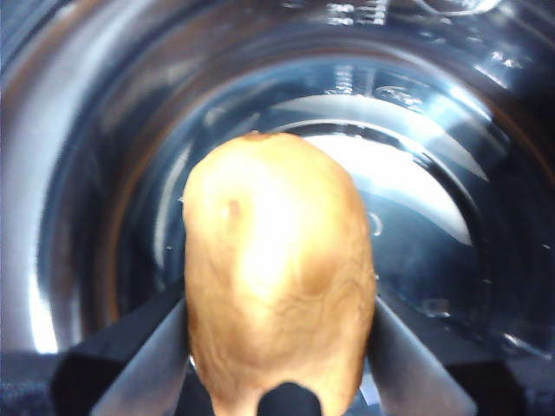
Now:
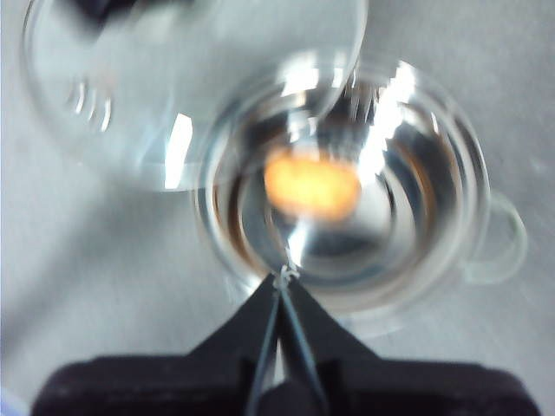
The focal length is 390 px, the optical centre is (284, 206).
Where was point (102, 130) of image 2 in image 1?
out of view
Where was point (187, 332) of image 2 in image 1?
out of view
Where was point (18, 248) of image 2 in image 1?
out of view
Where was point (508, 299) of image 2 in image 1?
out of view
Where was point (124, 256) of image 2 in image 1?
out of view
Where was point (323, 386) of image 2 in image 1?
on the gripper
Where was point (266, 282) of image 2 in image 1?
on the gripper
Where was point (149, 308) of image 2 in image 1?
out of view
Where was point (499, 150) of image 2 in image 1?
out of view
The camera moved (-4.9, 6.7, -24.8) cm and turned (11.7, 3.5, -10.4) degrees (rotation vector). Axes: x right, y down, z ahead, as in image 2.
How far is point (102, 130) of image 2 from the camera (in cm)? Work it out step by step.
Same point in image 1: out of view, so can't triangulate
Estimated depth ≈ 49.8 cm
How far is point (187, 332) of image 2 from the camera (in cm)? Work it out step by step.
Same point in image 1: out of view, so can't triangulate
Estimated depth ≈ 42.6 cm
